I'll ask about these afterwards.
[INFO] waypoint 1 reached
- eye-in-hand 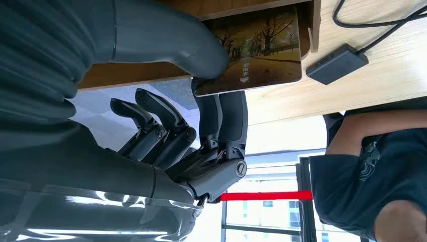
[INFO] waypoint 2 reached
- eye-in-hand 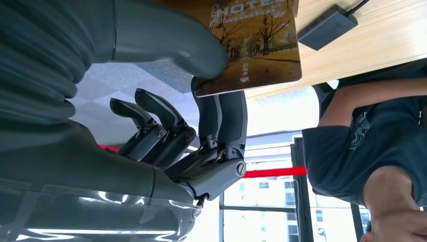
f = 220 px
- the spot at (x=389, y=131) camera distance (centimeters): 60.1
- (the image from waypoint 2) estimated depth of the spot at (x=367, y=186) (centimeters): 58.7
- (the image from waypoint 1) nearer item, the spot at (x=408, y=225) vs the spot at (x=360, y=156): spot at (x=408, y=225)
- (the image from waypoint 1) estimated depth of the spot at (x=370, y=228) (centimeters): 57.2
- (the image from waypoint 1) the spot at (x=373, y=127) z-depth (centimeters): 62.9
